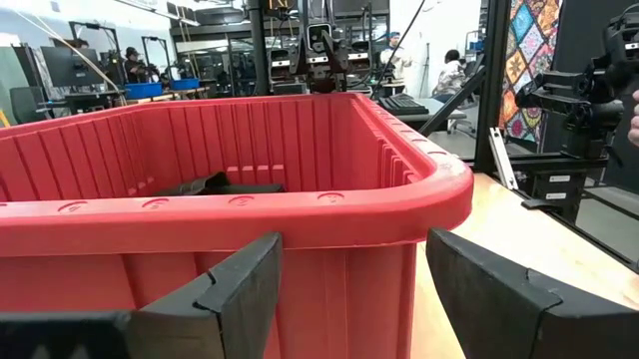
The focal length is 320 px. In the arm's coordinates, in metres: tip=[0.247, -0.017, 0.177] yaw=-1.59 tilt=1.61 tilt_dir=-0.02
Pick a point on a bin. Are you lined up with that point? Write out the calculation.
Bin: at (366, 228)
Spot straight below the gripper: (351, 238)
Offset right in the picture ≈ 0.007 m
Offset up in the picture ≈ 0.014 m
Picture right, in the arm's axes = (cos(yaw), sin(yaw)) = (cos(-1.59), sin(-1.59)) = (-0.019, -1.000)
Picture up, in the arm's axes = (-sin(yaw), cos(yaw)) = (1.000, -0.019)
Move = offset right * picture right + offset up * picture up = 0.007 * (-0.019, -1.000) + 0.014 * (1.000, -0.019) = (0.014, -0.007) m
New position = tip + move = (0.247, -0.017) + (0.014, -0.007) = (0.261, -0.024) m
Length of the move = sqrt(0.014^2 + (-0.007)^2) = 0.016 m
Lined up (within 0.02 m)? 0.016 < 0.02, so yes
